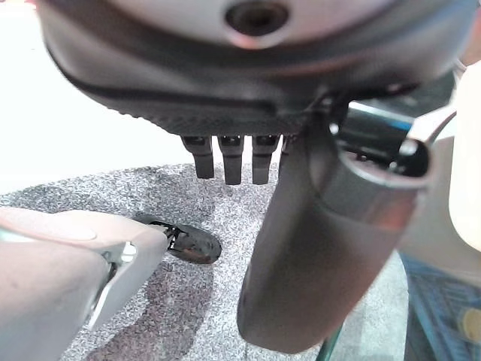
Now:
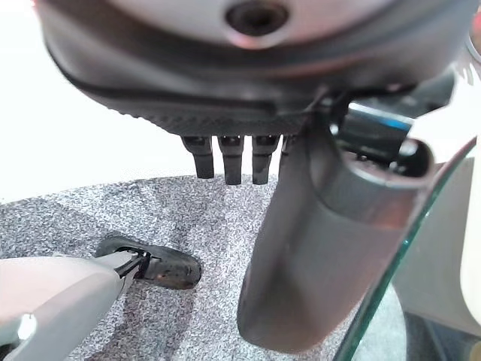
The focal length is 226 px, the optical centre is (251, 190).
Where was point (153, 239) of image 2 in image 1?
[178, 218]
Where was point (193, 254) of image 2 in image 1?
[213, 233]
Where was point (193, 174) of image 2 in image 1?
hidden
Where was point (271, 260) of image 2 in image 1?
on the gripper
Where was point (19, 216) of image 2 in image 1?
[59, 194]
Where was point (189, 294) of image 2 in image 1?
[210, 268]
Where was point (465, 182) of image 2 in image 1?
[447, 141]
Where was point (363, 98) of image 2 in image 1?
on the gripper
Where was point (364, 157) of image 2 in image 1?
on the gripper
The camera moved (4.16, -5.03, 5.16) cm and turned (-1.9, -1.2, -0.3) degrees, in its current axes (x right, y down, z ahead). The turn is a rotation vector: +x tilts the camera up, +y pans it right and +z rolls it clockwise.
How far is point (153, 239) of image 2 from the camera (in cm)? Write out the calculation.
In image 1: (178, 218)
Lens distortion: small
With the camera's turn undone = (178, 218) rotated by (1.9, 1.2, 0.3) degrees = (183, 210)
Parallax in x = 183 - 153 = 30 px
Pixels from centre = 183 - 251 = -68 px
Depth = (focal length × move right - pixels from centre × move ahead) / parallax = (226 × 4.16 - (-68) × 5.16) / 30 = (940.16 - (-350.88)) / 30 = 1291.04 / 30 = 43.0 cm
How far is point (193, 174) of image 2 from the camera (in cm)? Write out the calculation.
In image 1: hidden, so can't triangulate
Estimated depth ≈ 45.2 cm
